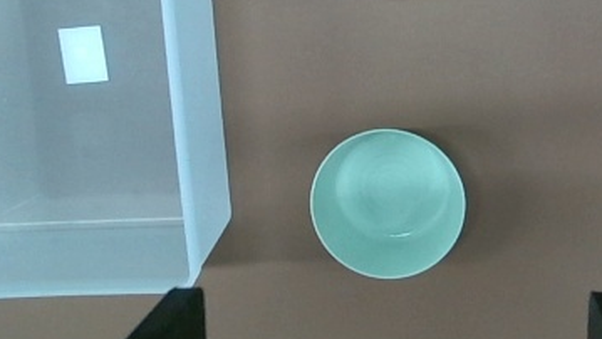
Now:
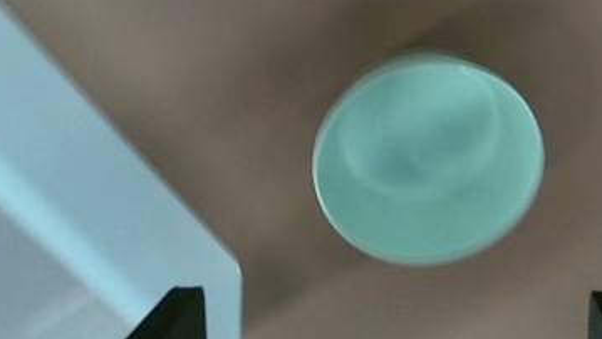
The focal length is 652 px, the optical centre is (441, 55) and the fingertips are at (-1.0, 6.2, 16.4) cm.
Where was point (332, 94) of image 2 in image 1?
[352, 135]
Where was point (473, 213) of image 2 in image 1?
[397, 258]
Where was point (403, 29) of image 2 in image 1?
[415, 117]
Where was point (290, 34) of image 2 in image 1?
[350, 86]
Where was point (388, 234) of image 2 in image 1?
[338, 241]
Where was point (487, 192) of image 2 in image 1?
[412, 249]
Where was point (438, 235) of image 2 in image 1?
[368, 260]
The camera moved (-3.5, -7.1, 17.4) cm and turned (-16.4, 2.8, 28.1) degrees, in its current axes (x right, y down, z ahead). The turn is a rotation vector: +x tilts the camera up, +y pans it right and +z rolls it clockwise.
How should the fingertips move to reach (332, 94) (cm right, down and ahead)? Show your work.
Same point in image 1: (352, 135)
Lens distortion: small
With the camera's turn undone = (352, 135) rotated by (16.4, -2.8, -28.1) degrees = (324, -5)
Disparity in y = -5 - 94 = -99 px
Pixels from centre = -5 - 55 = -60 px
Depth = (focal length * move down - pixels from centre * move ahead) / disparity = (652 * (-7.1) - (-60) * 17.4) / (-99) = (-4629.2 - (-1044)) / (-99) = -3585.2 / (-99) = 36.2 cm
Right of the camera = (x - centre x) * depth / focal length = (332 - 441) * 36.2 / 652 = -6.1 cm
Down from the camera = (y - centre y) * depth / focal length = (94 - 55) * 36.2 / 652 = 2.2 cm
From the fingertips = (right, down, depth) - fingertips = (-6.1, 2.2, 36.2) - (-1.0, 6.2, 16.4) = (-5.1, -4.0, 19.8) cm
Between the fingers? no
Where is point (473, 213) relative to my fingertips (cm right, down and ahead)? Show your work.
Same point in image 1: (397, 258)
Lens distortion: small
With the camera's turn undone = (397, 258) rotated by (16.4, -2.8, -28.1) degrees = (421, 77)
Disparity in y = 77 - 213 = -136 px
Pixels from centre = 77 - 55 = 22 px
Depth = (focal length * move down - pixels from centre * move ahead) / disparity = (652 * (-7.1) - 22 * 17.4) / (-136) = (-4629.2 - 382.8) / (-136) = -5012 / (-136) = 36.9 cm
Right of the camera = (x - centre x) * depth / focal length = (473 - 441) * 36.9 / 652 = 1.8 cm
Down from the camera = (y - centre y) * depth / focal length = (213 - 55) * 36.9 / 652 = 8.9 cm
From the fingertips = (right, down, depth) - fingertips = (1.8, 8.9, 36.9) - (-1.0, 6.2, 16.4) = (2.8, 2.7, 20.5) cm
Between the fingers? no
